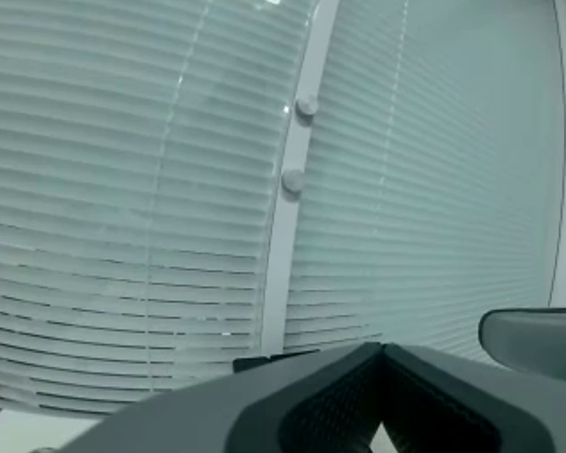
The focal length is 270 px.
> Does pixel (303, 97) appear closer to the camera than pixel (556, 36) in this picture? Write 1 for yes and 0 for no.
1
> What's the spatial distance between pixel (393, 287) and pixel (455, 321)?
Approximately 23.2 cm.
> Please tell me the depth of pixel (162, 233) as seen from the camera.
Approximately 34.5 cm.
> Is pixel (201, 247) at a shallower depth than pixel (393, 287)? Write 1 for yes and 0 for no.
1
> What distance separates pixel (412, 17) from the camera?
Approximately 40.9 cm.
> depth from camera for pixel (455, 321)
Approximately 51.5 cm.
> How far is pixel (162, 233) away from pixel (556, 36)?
Approximately 152.4 cm.
